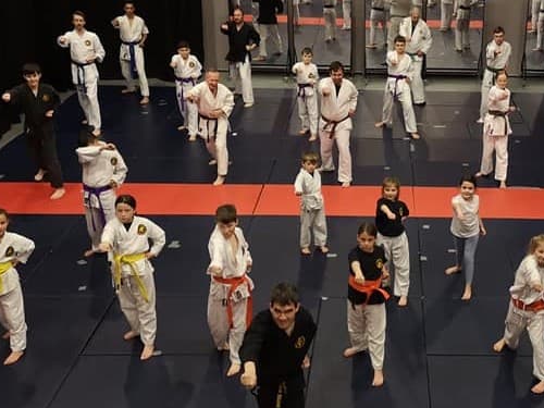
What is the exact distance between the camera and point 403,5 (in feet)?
49.1

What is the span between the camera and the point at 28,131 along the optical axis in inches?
400

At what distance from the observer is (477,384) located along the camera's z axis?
6.22 meters

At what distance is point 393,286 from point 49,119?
4.76 meters

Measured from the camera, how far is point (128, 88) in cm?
1459

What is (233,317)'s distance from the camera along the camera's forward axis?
6308 mm

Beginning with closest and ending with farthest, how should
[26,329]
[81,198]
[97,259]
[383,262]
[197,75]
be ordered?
[383,262] < [26,329] < [97,259] < [81,198] < [197,75]

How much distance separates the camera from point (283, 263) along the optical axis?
826cm

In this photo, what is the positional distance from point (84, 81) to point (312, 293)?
5885 millimetres

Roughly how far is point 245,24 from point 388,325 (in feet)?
23.8

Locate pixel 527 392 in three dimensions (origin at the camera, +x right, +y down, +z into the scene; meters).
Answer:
(1.93, 1.43, 6.09)

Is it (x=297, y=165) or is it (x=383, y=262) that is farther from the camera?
(x=297, y=165)

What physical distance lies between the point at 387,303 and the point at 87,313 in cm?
269

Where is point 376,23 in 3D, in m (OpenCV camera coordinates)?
(1.94, -3.34, 15.16)

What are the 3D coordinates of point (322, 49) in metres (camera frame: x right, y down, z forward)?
(0.96, -2.93, 15.59)

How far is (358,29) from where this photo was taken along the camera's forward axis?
15.4 m

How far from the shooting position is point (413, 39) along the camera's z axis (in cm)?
1287

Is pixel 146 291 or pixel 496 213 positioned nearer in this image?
pixel 146 291

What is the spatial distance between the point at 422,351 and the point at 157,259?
303 cm

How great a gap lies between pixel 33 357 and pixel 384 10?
1028 centimetres

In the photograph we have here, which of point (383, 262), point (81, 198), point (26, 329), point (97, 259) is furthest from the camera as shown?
point (81, 198)

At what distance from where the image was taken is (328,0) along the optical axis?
49.8ft

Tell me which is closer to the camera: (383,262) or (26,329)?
(383,262)
